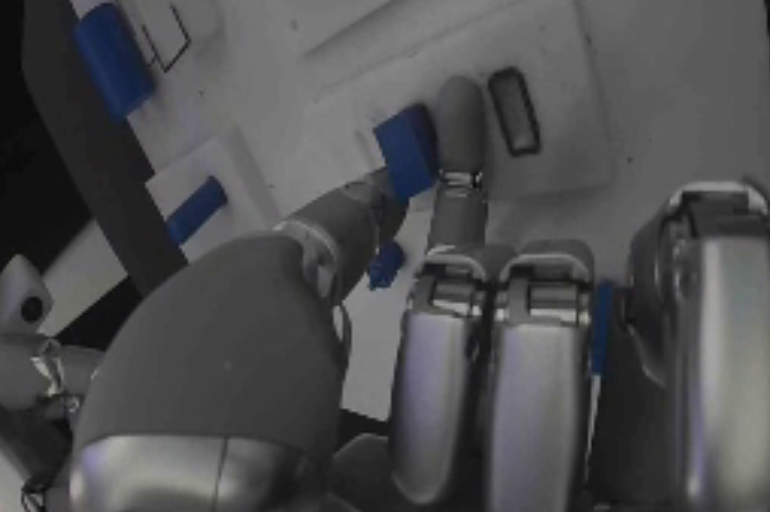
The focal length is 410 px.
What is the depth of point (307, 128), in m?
0.174
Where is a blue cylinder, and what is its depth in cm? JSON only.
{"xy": [104, 37], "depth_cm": 21.6}
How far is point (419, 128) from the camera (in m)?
0.131
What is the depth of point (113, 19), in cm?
21.9
